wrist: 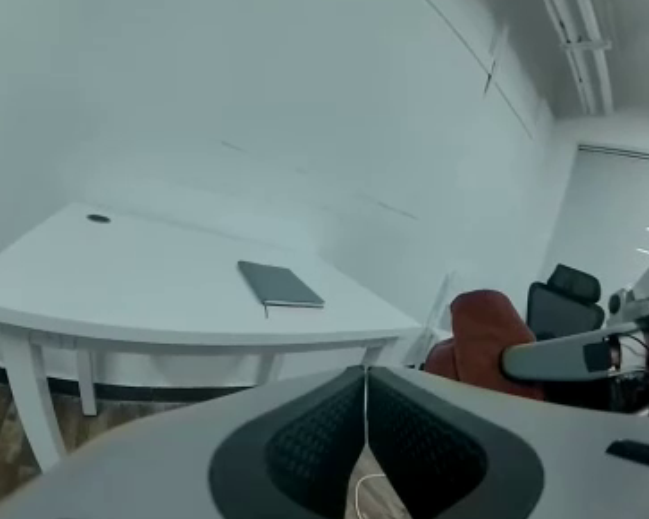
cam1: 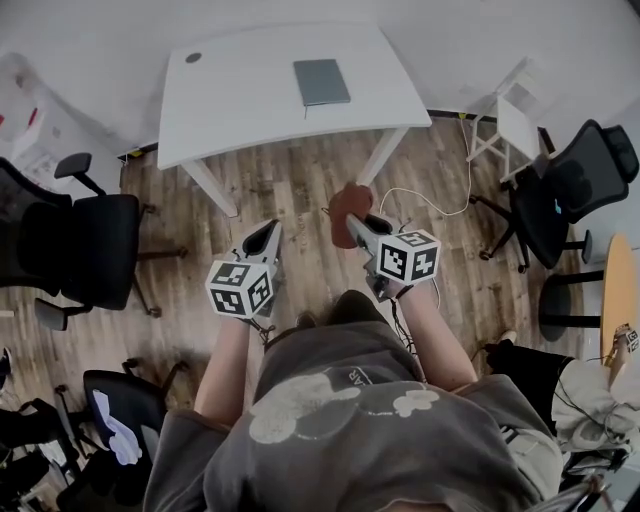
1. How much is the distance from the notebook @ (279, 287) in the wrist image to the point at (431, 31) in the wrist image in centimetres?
153.1
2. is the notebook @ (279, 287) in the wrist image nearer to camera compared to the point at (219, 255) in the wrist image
yep
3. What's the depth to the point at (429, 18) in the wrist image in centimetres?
107.0
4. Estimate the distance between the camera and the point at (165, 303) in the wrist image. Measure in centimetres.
43.4
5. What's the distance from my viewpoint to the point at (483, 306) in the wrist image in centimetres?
20.4
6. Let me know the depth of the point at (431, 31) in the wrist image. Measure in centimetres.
110.5
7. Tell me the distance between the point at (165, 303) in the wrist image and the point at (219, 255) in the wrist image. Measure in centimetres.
34.5
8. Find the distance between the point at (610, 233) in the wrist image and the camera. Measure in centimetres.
167.5
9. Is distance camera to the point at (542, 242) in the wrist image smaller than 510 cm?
yep
